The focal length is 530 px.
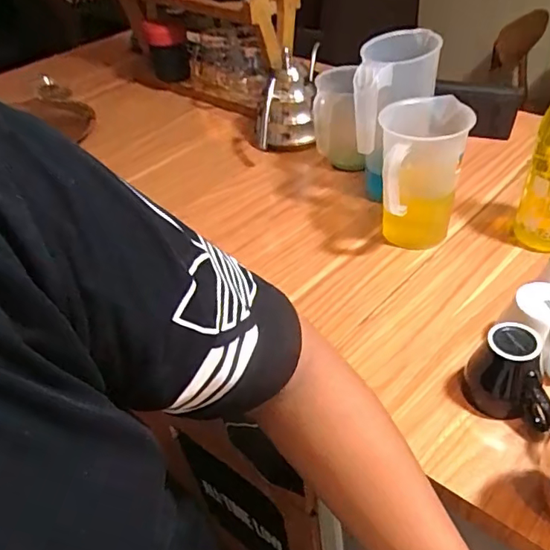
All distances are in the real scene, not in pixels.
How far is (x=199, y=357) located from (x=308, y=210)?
1.919ft

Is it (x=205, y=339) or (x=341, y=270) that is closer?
(x=205, y=339)

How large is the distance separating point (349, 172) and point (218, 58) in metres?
0.540

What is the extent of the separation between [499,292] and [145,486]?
1.723 feet

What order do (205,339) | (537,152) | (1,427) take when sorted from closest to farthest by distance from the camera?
(1,427)
(205,339)
(537,152)

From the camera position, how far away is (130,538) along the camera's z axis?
10.54 inches

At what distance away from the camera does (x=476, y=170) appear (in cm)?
89.7

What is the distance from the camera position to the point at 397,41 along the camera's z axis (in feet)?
2.582

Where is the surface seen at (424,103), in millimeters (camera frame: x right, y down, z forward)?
(200, -224, 717)

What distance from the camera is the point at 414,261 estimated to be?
725mm

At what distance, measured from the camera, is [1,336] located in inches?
8.20

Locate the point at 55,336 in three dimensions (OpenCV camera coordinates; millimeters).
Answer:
(-91, 27, 225)

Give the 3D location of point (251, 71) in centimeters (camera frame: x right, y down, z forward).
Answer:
(-4.6, -43.8, 122.5)

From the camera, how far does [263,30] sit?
3.585 feet

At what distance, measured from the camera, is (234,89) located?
1201 millimetres

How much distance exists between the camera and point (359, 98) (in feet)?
2.355

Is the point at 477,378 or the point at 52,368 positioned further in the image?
the point at 477,378

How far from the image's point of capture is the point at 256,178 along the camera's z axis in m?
0.983

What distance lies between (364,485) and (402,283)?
37.4 cm

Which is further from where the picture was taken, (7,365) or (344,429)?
(344,429)

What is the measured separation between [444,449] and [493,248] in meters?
0.340

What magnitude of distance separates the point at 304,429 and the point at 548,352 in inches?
12.74

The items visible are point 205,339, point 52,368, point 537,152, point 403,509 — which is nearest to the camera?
point 52,368
